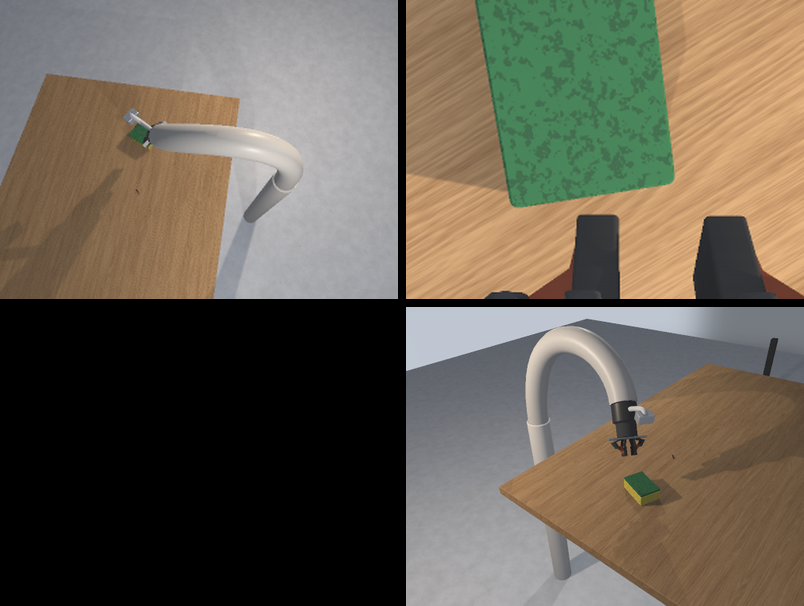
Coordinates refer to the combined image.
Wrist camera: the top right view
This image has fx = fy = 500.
(1) Depth reading at point <678, 210>?
Solution: 22.2 cm.
(2) Give the depth of the sponge at <573, 57> relative to the camera.
Solution: 17.8 cm.
(3) How far into the scene is point <528, 22>, counting from the camera?
Solution: 17.6 cm.
(4) Based on this photo, what's the distance between the sponge at <573, 57> and point <673, 80>?
Solution: 5.8 cm.
